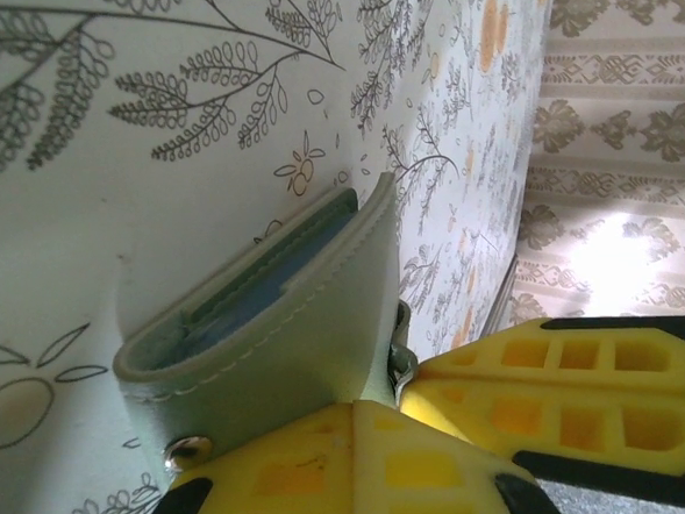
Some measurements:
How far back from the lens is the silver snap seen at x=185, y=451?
It's roughly 6.4 cm from the lens.

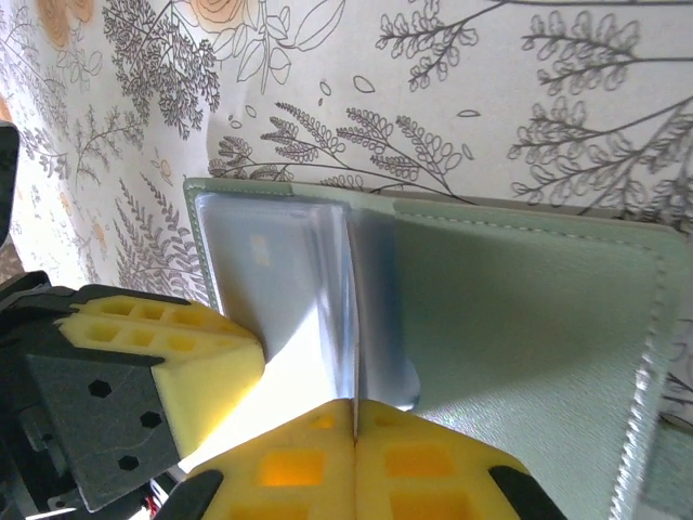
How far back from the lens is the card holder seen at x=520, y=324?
It's roughly 9.4 cm from the lens.

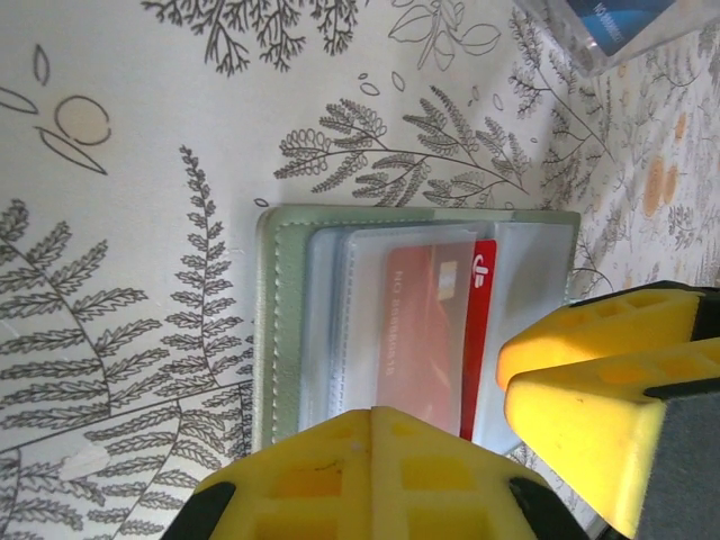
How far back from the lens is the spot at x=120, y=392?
It's roughly 7.9 cm from the lens.

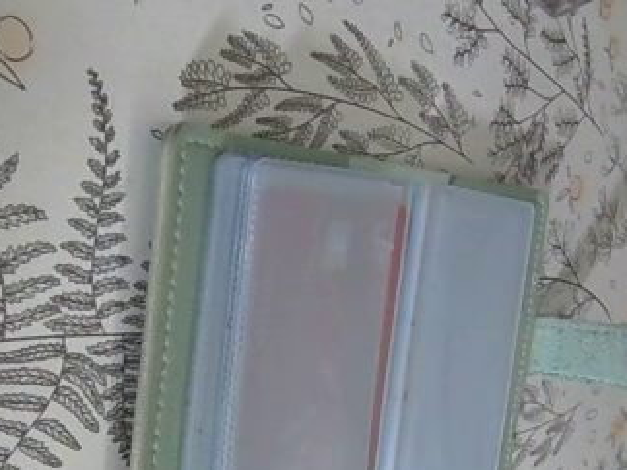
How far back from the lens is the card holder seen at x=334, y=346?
It's roughly 17.7 cm from the lens.

